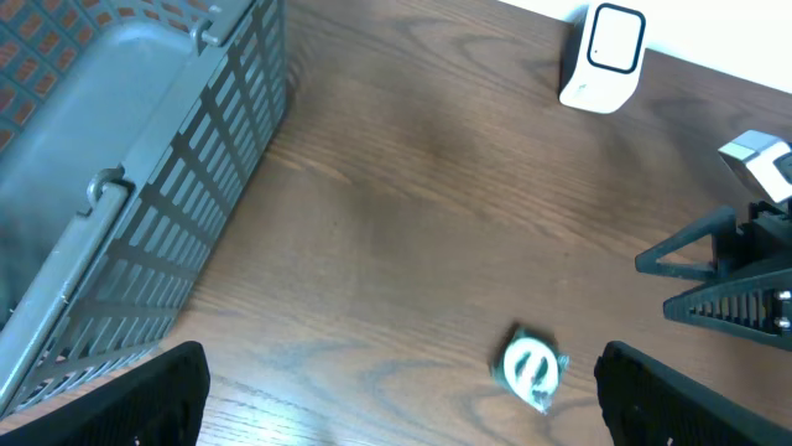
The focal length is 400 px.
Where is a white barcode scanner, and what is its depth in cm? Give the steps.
Pixel: (606, 43)
Endpoints: (564, 49), (640, 65)
Span in the image = √((640 − 564)² + (65 − 49)²) = 78 px
Real span ≈ 10.3 cm
Distance = focal length × real span / span in the image = 400 × 10.3 / 78 = 52.8 cm
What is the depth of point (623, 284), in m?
0.524
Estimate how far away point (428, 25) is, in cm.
58.8
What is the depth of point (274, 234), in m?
0.480
